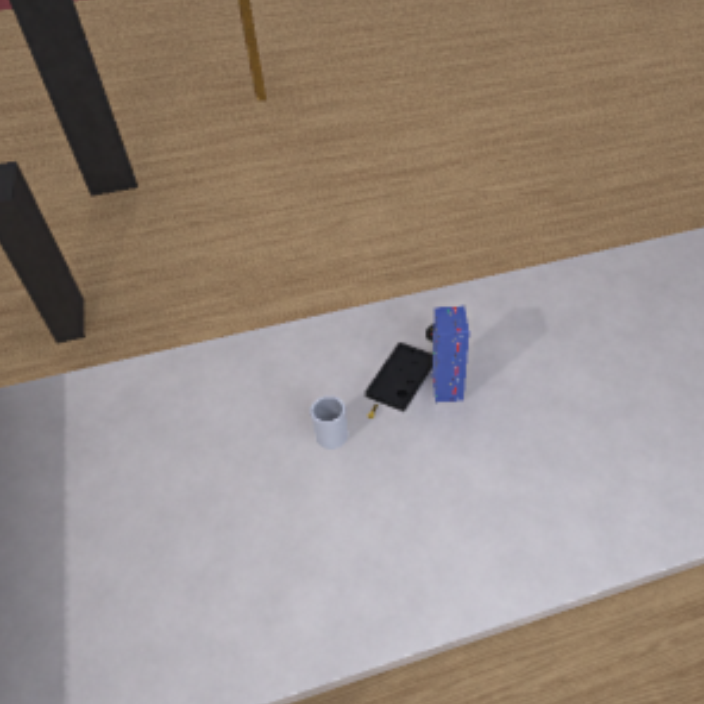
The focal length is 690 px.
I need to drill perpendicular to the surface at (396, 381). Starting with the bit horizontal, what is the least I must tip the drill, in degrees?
87°
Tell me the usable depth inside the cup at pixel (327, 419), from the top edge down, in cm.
6 cm
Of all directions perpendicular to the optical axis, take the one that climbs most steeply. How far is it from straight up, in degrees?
47°
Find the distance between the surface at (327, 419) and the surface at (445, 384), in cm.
20 cm
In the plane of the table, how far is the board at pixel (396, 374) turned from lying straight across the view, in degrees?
60°
